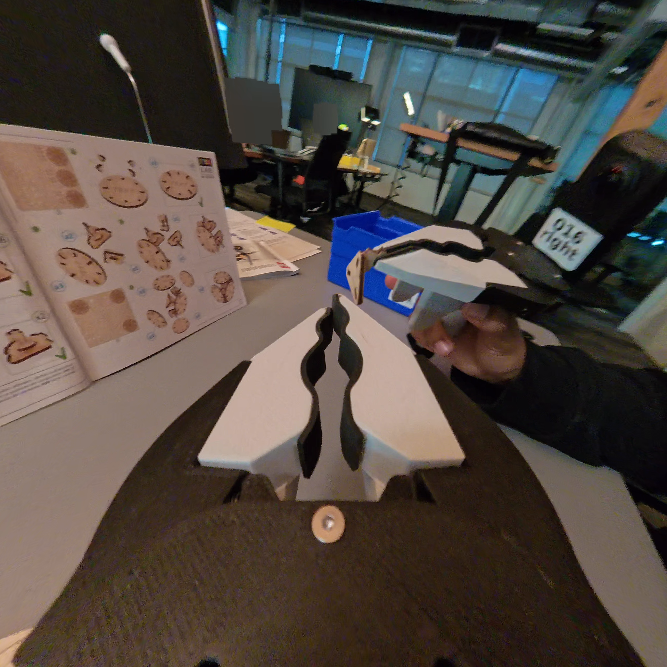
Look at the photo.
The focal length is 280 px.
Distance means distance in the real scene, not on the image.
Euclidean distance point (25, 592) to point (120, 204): 0.241 meters
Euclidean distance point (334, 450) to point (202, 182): 0.289 meters
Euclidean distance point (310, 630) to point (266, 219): 0.768 meters
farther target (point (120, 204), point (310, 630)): point (120, 204)
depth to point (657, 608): 0.186 meters
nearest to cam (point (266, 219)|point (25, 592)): point (25, 592)
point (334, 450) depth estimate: 0.223 meters
